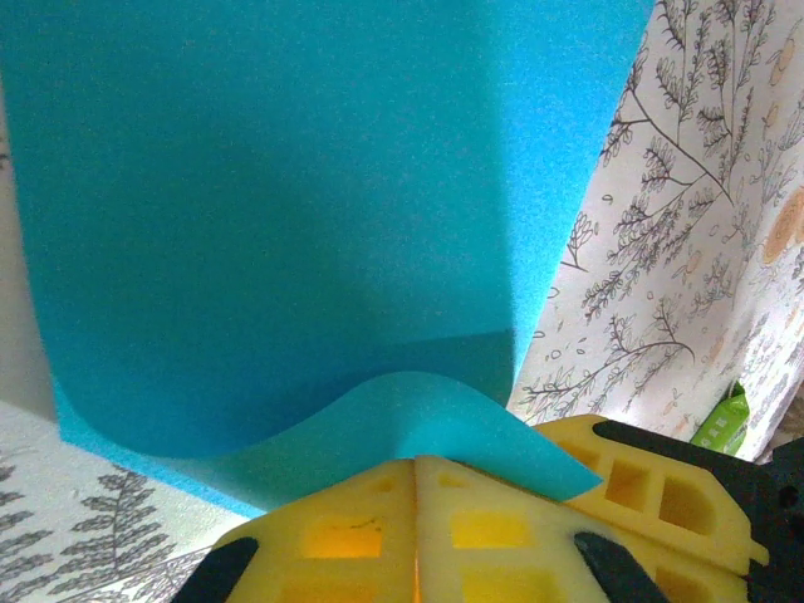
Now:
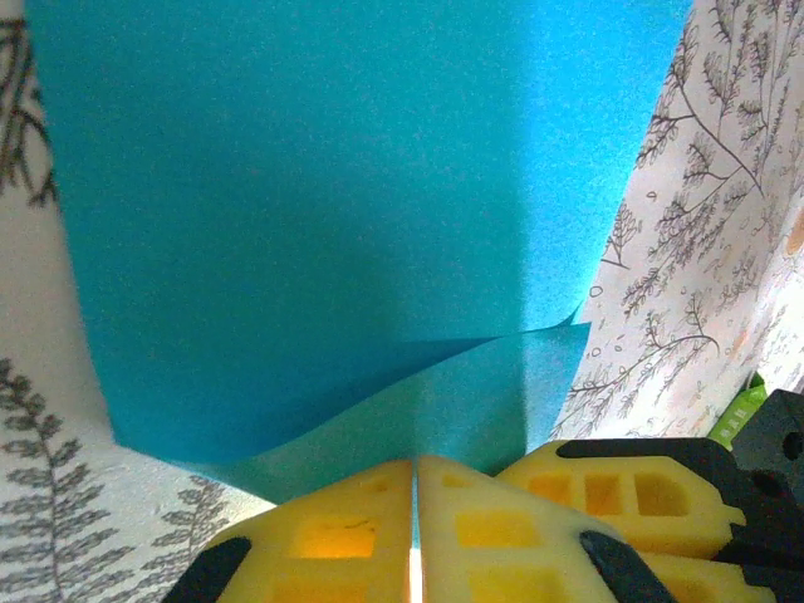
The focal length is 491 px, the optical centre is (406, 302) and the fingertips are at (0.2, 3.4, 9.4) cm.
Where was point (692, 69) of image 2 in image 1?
[644, 74]
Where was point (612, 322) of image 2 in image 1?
[572, 324]
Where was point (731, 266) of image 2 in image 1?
[702, 273]
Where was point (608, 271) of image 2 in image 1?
[565, 273]
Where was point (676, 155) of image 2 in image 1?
[632, 158]
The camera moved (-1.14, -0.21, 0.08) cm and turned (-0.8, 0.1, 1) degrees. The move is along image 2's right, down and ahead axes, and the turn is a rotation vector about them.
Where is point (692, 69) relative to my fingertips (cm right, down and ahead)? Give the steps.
Same point in image 1: (644, 74)
Lens distortion: small
With the camera's turn undone = (644, 74) rotated by (0.8, -0.1, -1) degrees = (640, 62)
Shift in x = 640 - 692 = -52 px
Pixels from centre = 640 - 406 = 234 px
Depth = (focal length × move right - pixels from centre × move ahead) / shift = (491 × (-1.14) - 234 × 0.08) / (-52) = (-559.74 - 18.72) / (-52) = -578.46 / (-52) = 11.1 cm
Right of the camera = (x - centre x) × depth / focal length = (692 - 406) × 11.1 / 491 = 6.5 cm
Down from the camera = (y - centre y) × depth / focal length = (69 - 302) × 11.1 / 491 = -5.3 cm
From the fingertips = (right, down, depth) - fingertips = (6.5, -5.3, 11.1) - (0.2, 3.4, 9.4) = (6.3, -8.7, 1.7) cm
Between the fingers? no
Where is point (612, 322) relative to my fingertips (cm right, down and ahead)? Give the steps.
Same point in image 1: (572, 324)
Lens distortion: small
With the camera's turn undone = (572, 324) rotated by (0.8, -0.1, -1) degrees = (571, 314)
Shift in x = 571 - 612 = -41 px
Pixels from centre = 571 - 406 = 165 px
Depth = (focal length × move right - pixels from centre × move ahead) / shift = (491 × (-1.14) - 165 × 0.08) / (-41) = (-559.74 - 13.2) / (-41) = -572.94 / (-41) = 14.0 cm
Right of the camera = (x - centre x) × depth / focal length = (612 - 406) × 14.0 / 491 = 5.9 cm
Down from the camera = (y - centre y) × depth / focal length = (322 - 302) × 14.0 / 491 = 0.6 cm
From the fingertips = (right, down, depth) - fingertips = (5.9, 0.6, 14.0) - (0.2, 3.4, 9.4) = (5.7, -2.8, 4.6) cm
Between the fingers? no
